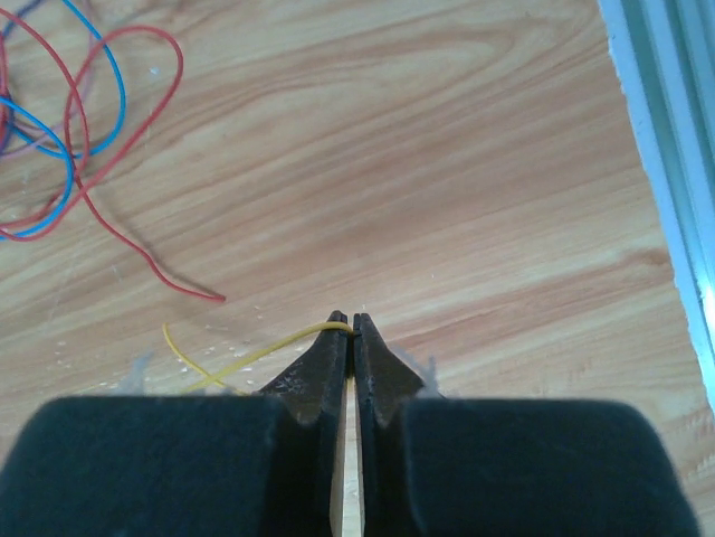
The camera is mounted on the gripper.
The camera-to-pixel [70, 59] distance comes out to 184 mm.
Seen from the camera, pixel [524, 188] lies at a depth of 191 mm.
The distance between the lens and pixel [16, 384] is 203 mm.
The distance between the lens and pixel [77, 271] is 196 mm.
